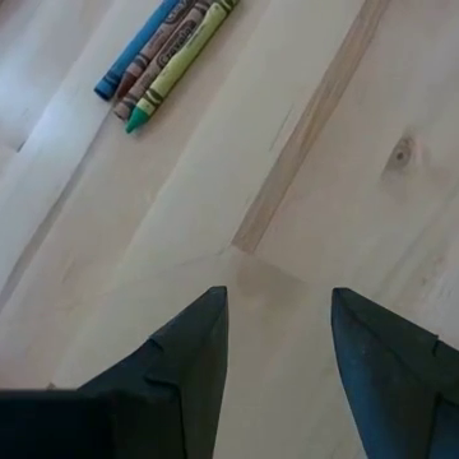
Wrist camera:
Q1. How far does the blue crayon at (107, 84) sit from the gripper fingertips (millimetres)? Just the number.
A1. 162

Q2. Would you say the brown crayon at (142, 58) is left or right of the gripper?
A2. left

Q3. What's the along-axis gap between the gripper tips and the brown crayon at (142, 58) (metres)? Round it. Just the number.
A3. 0.13

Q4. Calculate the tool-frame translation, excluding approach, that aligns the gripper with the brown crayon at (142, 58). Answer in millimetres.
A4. left by 63, up by 68

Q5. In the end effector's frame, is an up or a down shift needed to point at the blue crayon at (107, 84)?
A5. up

